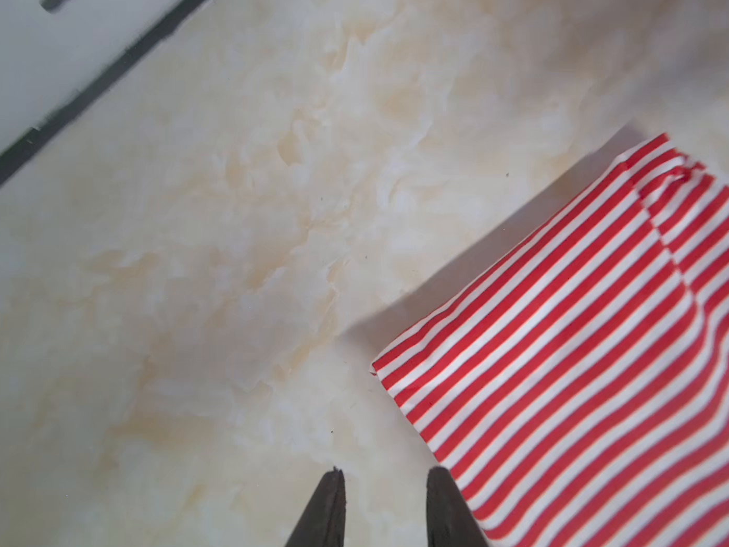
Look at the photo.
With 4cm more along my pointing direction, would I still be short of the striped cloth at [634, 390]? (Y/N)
Y.
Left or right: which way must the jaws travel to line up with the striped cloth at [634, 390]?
Right.
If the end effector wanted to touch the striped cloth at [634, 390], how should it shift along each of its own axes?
Right by 13.1cm / down by 3.2cm / forward by 7.7cm.
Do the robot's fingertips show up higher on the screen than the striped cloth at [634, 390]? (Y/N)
N.
